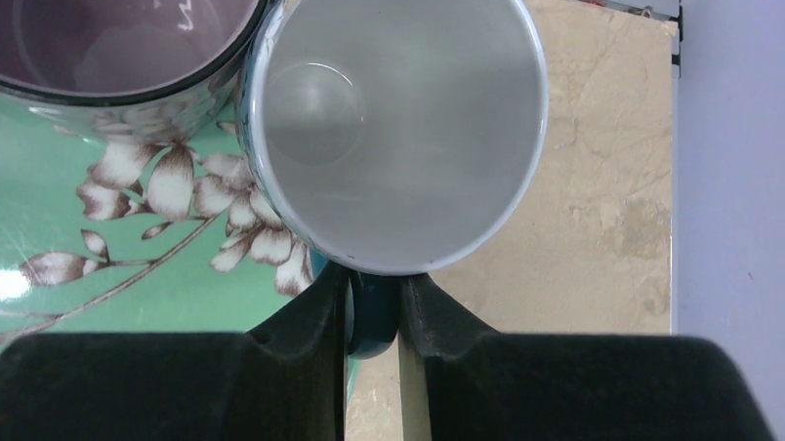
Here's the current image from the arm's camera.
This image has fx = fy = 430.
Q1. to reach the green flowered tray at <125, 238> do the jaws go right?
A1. No

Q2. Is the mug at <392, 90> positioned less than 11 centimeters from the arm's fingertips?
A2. Yes

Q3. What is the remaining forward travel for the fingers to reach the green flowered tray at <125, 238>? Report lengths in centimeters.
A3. 1.8 centimeters from the fingertips.

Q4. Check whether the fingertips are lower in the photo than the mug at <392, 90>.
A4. Yes.

